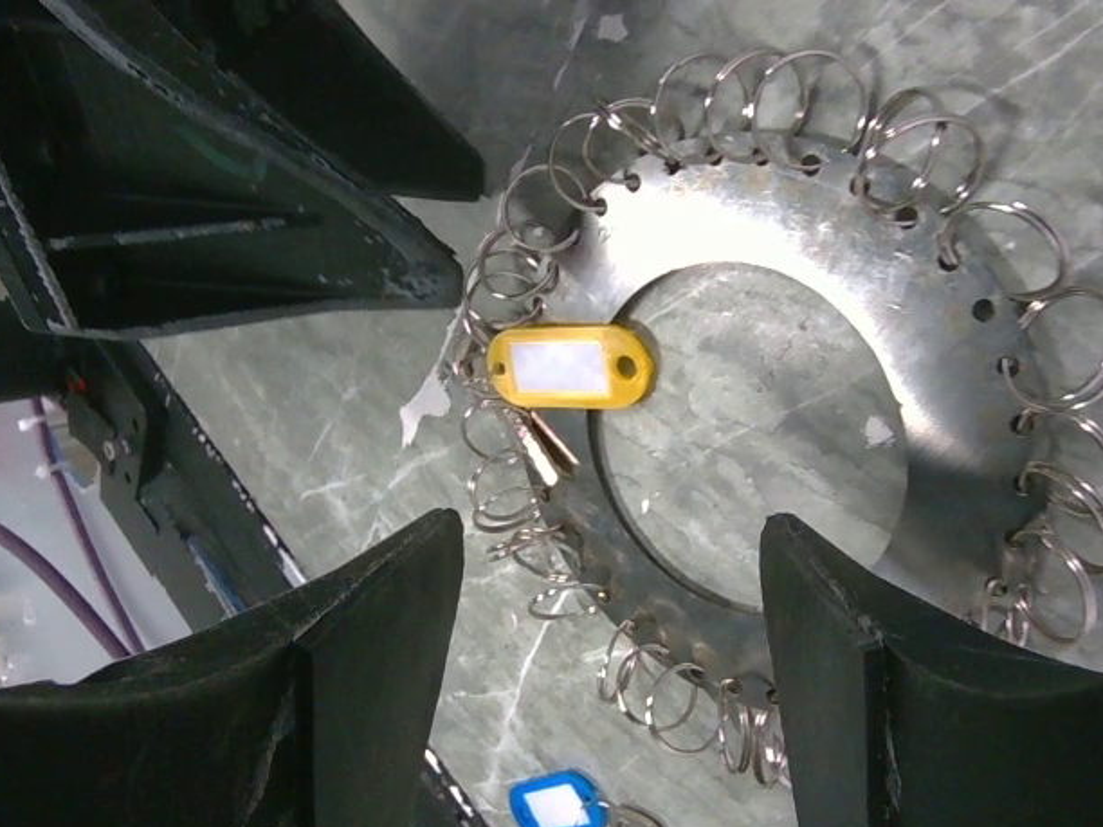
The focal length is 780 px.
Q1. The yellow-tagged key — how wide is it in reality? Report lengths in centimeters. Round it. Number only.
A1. 2

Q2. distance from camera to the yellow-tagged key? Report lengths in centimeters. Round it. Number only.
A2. 21

